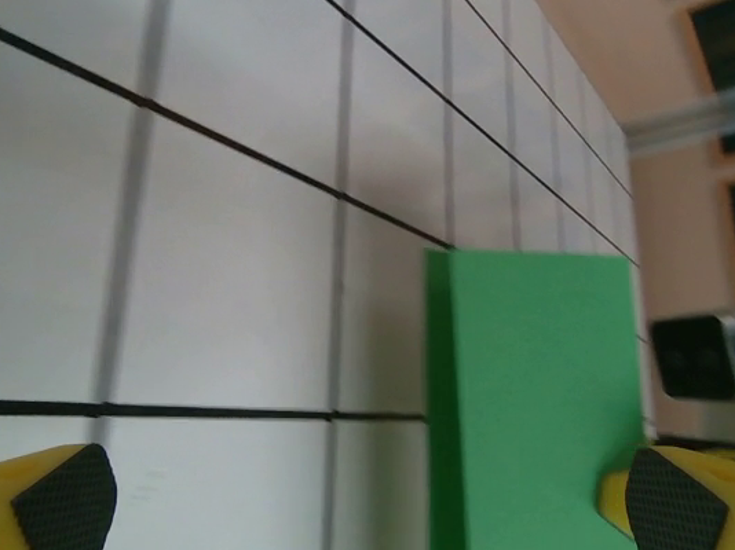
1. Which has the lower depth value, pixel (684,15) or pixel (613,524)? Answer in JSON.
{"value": "pixel (613,524)"}
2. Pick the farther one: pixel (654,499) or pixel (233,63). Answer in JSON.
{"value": "pixel (233,63)"}
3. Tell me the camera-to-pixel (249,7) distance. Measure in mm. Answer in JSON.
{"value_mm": 226}
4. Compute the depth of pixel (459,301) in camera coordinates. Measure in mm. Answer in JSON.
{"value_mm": 202}
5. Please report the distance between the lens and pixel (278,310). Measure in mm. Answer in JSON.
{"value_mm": 216}
